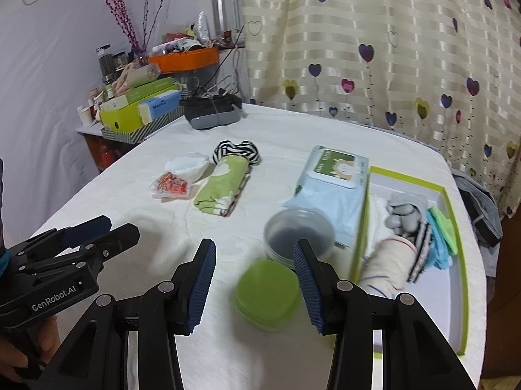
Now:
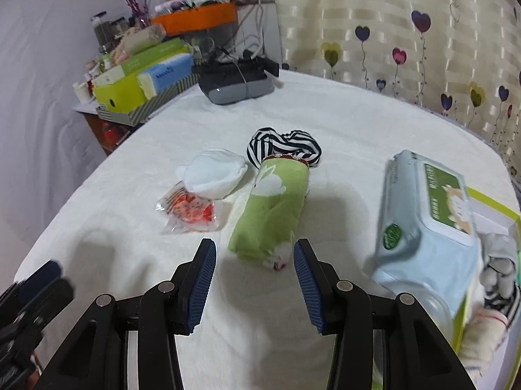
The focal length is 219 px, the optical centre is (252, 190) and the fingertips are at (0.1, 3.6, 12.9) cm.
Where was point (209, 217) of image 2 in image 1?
[183, 189]
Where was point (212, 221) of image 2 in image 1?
[185, 192]
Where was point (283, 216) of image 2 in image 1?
[226, 184]
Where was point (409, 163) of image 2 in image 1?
[314, 151]
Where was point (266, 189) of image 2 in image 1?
[218, 171]
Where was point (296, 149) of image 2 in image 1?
[242, 151]
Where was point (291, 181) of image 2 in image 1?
[234, 167]
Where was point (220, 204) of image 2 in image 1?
[192, 186]
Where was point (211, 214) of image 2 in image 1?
[185, 188]
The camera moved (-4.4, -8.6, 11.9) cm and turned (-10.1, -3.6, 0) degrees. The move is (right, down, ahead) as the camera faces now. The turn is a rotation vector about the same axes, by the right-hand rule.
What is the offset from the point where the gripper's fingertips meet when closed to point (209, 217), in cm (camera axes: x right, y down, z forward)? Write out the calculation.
Same point in image 1: (183, 189)
Lens distortion: small
Corrected for the turn = (183, 189) rotated by (10.1, 3.6, 0) degrees = (197, 150)
Parallax in y = 150 - 217 = -67 px
Pixels from centre = 150 - 190 = -40 px
Depth = (focal length * move down - pixels from centre * move ahead) / parallax = (219 * (-8.6) - (-40) * 11.9) / (-67) = (-1883.4 - (-476)) / (-67) = -1407.4 / (-67) = 21.0 cm
Right of the camera: about -4.3 cm
Down from the camera: about 2.7 cm
From the fingertips = (right, down, depth) - fingertips = (-4.3, 2.7, 21.0) - (0.1, 3.6, 12.9) = (-4.4, -0.9, 8.1) cm
Between the fingers? no
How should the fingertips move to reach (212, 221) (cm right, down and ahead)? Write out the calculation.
Same point in image 1: (185, 192)
Lens distortion: small
Corrected for the turn = (185, 192) rotated by (10.1, 3.6, 0) degrees = (199, 153)
Parallax in y = 153 - 221 = -68 px
Pixels from centre = 153 - 190 = -37 px
Depth = (focal length * move down - pixels from centre * move ahead) / parallax = (219 * (-8.6) - (-37) * 11.9) / (-68) = (-1883.4 - (-440.3)) / (-68) = -1443.1 / (-68) = 21.2 cm
Right of the camera = (x - centre x) * depth / focal length = (212 - 252) * 21.2 / 219 = -3.9 cm
Down from the camera = (y - centre y) * depth / focal length = (221 - 190) * 21.2 / 219 = 3.0 cm
From the fingertips = (right, down, depth) - fingertips = (-3.9, 3.0, 21.2) - (0.1, 3.6, 12.9) = (-4.0, -0.6, 8.3) cm
Between the fingers? no
